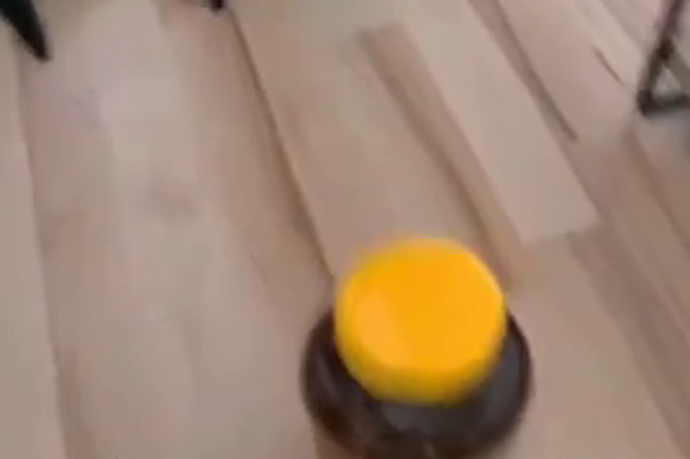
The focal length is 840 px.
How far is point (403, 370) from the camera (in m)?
0.228
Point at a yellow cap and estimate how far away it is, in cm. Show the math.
Pixel: (419, 296)
Opposite edges: (334, 320), (506, 320)
Apparent span = 506 − 334 = 172 px
Physical span ≈ 4.8 cm
Distance from the camera = focal length × physical span / apparent span = 840 × 4.8 / 172 = 23.4 cm
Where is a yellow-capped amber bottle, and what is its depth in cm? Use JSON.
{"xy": [419, 350], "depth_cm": 22.9}
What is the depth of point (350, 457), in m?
0.260
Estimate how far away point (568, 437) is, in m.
0.351
